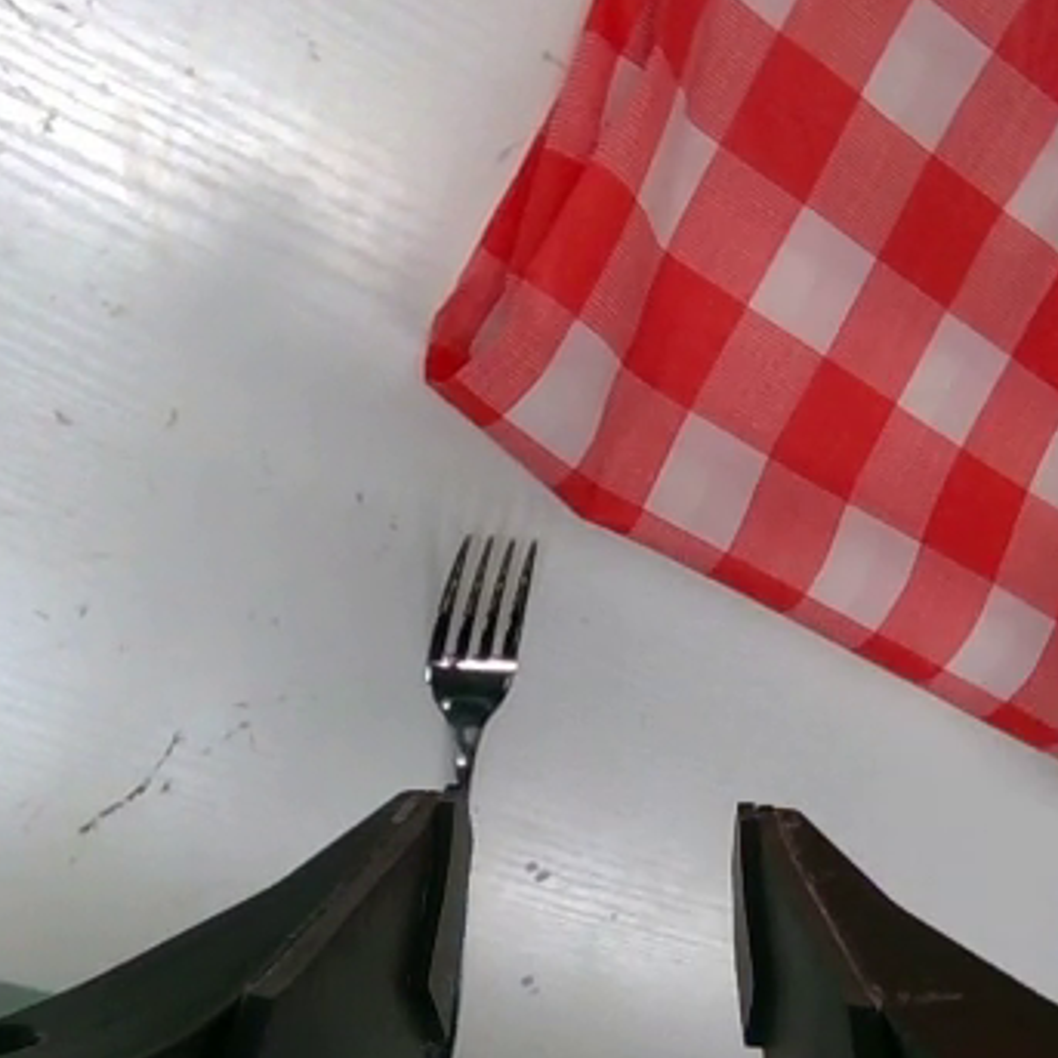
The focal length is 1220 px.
Give me the width of the fork, please.
[A] 1.4 centimetres
[B] 2.5 centimetres
[C] 4.5 centimetres
[B]
How much distance separates the camera from the fork?
[A] 8.1 centimetres
[B] 17.0 centimetres
[C] 35.6 centimetres
[C]
Estimate the camera's range to the cloth.
[A] 19.9 centimetres
[B] 35.5 centimetres
[B]
Along its longest axis, how long is the fork?
[A] 3.2 centimetres
[B] 26.8 centimetres
[C] 13.2 centimetres
[D] 6.5 centimetres
[D]
